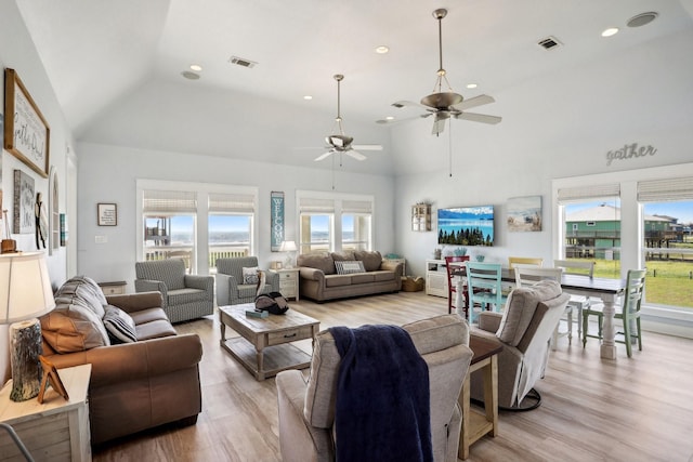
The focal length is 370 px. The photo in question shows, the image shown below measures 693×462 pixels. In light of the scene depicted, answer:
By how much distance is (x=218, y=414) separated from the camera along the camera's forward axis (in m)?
2.84

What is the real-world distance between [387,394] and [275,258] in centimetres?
630

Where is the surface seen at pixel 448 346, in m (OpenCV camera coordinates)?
(0.49, 0.55, 1.76)

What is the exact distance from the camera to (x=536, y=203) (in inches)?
253

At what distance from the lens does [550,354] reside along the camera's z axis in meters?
4.14

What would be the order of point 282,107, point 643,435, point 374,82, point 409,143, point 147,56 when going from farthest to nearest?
point 409,143
point 282,107
point 374,82
point 147,56
point 643,435

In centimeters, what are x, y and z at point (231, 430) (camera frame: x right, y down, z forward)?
(-82, 141, 262)

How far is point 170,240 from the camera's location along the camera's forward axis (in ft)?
21.4

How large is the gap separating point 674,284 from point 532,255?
1.92 metres

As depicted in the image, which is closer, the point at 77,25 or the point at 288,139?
the point at 77,25

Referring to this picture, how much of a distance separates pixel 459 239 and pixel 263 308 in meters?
4.92

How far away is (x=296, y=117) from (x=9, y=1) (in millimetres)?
4760

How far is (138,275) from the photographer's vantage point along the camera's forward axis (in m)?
5.50

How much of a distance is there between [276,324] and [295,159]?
458 centimetres

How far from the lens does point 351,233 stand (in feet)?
29.2

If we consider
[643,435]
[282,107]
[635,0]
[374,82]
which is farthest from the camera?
[282,107]

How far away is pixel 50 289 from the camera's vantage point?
1613mm

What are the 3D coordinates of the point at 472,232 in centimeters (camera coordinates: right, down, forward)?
(254, 2, 743)

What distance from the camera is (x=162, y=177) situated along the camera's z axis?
635 centimetres

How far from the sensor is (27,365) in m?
1.75

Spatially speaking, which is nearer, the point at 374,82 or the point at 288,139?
the point at 374,82

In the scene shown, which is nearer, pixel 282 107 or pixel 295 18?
pixel 295 18

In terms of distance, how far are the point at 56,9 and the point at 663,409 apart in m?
5.22
